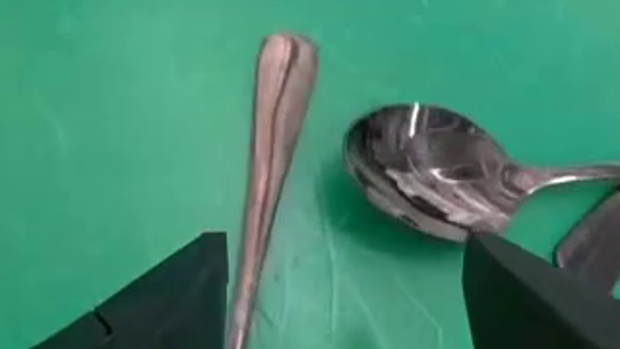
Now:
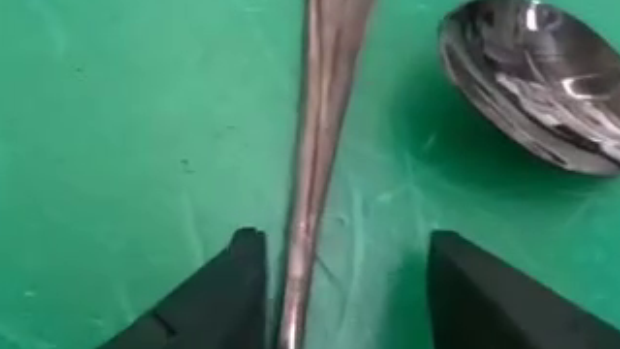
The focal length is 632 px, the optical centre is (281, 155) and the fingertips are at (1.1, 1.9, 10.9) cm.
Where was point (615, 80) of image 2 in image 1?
[482, 167]
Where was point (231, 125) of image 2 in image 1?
[192, 207]
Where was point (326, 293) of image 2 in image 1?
[263, 332]
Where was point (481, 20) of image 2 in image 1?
[372, 134]
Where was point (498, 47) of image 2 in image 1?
[383, 152]
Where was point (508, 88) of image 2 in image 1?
[392, 177]
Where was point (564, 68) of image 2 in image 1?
[433, 163]
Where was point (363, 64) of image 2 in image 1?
[298, 155]
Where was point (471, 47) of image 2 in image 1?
[366, 151]
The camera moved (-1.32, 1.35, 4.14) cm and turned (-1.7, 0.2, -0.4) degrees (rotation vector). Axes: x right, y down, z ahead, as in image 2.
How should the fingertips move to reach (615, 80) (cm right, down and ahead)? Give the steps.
Match in image 1: (482, 167)
Lens distortion: small
Corrected for the turn = (482, 167) rotated by (1.7, -0.2, 0.4) degrees = (480, 150)
Disparity in x = 480 − 615 = -135 px
Pixels from centre = 480 − 281 = 199 px
Depth = (focal length × move right − pixels from centre × move ahead) / disparity = (632 × (-1.32) − 199 × 4.14) / (-135) = (-834.24 − 823.86) / (-135) = -1658.1 / (-135) = 12.3 cm
Right of the camera = (x − centre x) × depth / focal length = (615 − 281) × 12.3 / 632 = 6.5 cm
Down from the camera = (y − centre y) × depth / focal length = (80 − 155) × 12.3 / 632 = -1.5 cm
From the fingertips = (right, down, depth) − fingertips = (6.5, -1.5, 12.3) − (1.1, 1.9, 10.9) = (5.4, -3.4, 1.4) cm
Would the fingertips close on that exact spot? no
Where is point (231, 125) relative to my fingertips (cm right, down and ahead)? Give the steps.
Match in image 1: (192, 207)
Lens distortion: small
Corrected for the turn = (192, 207) rotated by (1.7, -0.2, 0.4) degrees = (190, 188)
Disparity in y = 188 − 125 = 63 px
Pixels from centre = 188 − 155 = 33 px
Depth = (focal length × move down − pixels from centre × move ahead) / disparity = (632 × 1.35 − 33 × 4.14) / 63 = (853.2 − 136.62) / 63 = 716.58 / 63 = 11.4 cm
Right of the camera = (x − centre x) × depth / focal length = (231 − 281) × 11.4 / 632 = -0.9 cm
Down from the camera = (y − centre y) × depth / focal length = (125 − 155) × 11.4 / 632 = -0.5 cm
From the fingertips = (right, down, depth) − fingertips = (-0.9, -0.5, 11.4) − (1.1, 1.9, 10.9) = (-2.0, -2.4, 0.5) cm
Would the fingertips close on that exact spot? no
